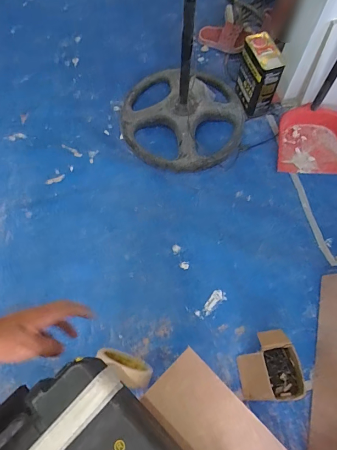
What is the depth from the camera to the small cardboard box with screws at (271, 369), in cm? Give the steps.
Opposite edges: (271, 329), (271, 401)
Actual size parallel to the image plane ≈ 20.2 cm
Size in pixels = 401 - 329 = 72 px
Focal length ≈ 340 px
Depth = focal length · actual size / size in pixels = 340 · 20.2 / 72 = 95.4 cm
